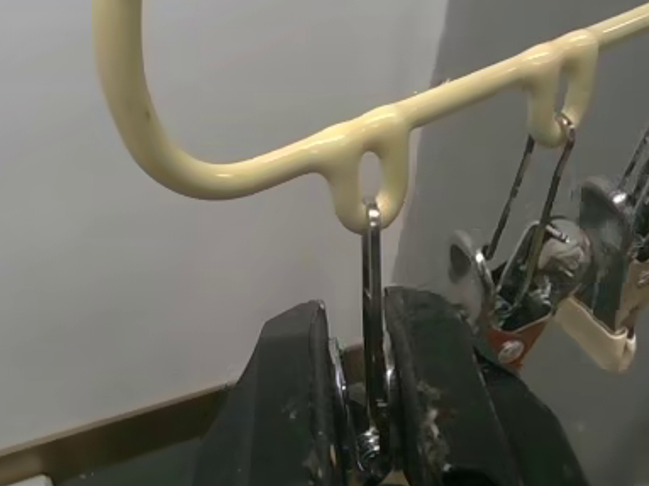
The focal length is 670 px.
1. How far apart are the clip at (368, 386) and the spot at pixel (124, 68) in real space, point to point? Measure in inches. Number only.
2.1
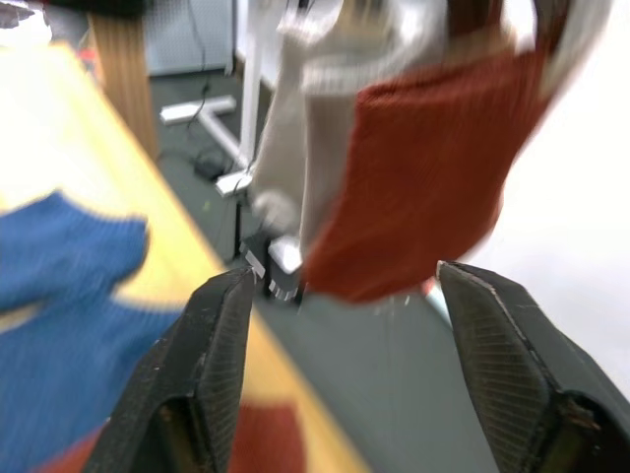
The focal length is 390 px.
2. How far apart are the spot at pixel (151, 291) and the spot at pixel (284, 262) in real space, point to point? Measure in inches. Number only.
30.8
